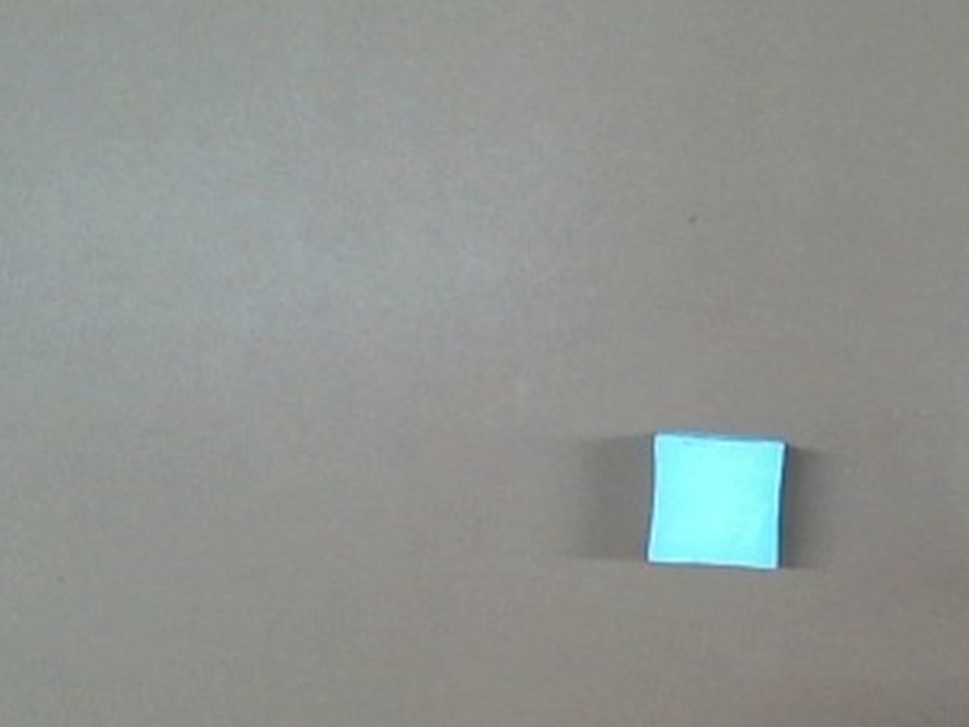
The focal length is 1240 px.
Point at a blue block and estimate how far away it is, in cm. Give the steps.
Location: (716, 496)
Endpoints: (655, 497), (779, 505)
Apparent span = √((779 - 655)² + (505 - 497)²) = 124 px
Real span ≈ 5.7 cm
Depth = focal length · real span / apparent span = 1240 · 5.7 / 124 = 57.0 cm
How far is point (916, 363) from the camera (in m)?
0.624
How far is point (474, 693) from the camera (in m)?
0.647
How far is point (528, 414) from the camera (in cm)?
63.0
